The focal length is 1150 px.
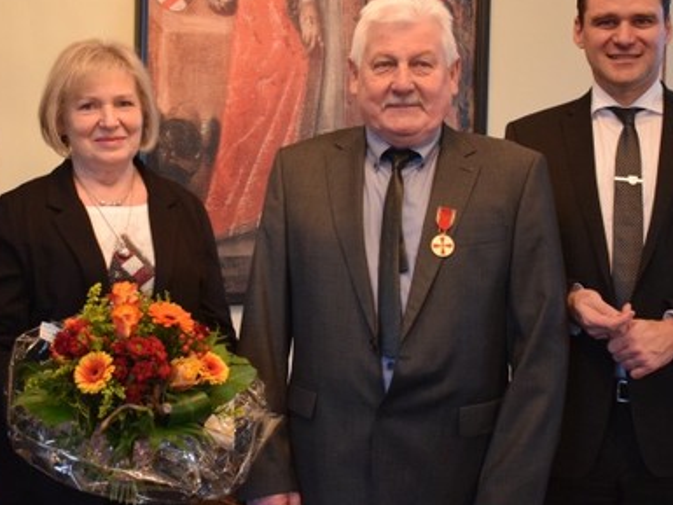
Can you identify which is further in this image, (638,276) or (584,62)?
(584,62)

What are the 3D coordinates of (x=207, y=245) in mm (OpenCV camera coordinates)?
(-280, -15, 2489)

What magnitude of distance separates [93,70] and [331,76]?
1.63m

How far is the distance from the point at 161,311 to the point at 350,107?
2.09 meters

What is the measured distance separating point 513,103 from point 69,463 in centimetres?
277

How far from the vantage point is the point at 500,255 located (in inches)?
88.3

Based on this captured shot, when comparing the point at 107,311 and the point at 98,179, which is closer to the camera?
the point at 107,311

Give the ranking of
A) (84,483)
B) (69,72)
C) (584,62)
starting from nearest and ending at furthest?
(84,483), (69,72), (584,62)

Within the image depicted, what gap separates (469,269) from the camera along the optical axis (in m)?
2.22

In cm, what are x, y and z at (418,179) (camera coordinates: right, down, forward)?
(16, -15, 231)

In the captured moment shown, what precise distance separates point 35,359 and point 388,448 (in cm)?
69

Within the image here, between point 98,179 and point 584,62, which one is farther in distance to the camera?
point 584,62

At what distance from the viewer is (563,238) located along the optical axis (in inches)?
102

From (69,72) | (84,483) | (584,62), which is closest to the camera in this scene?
(84,483)

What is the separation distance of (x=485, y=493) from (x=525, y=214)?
0.54 metres

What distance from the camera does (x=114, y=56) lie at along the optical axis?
243 centimetres

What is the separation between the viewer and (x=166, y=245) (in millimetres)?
2391

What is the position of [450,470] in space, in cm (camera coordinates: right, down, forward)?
(22, 42, 224)

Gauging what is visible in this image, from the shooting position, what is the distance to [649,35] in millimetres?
2633

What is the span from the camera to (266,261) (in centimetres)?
231

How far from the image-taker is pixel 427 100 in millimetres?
2264

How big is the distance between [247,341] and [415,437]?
0.38 m

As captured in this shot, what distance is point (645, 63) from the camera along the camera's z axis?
8.66ft
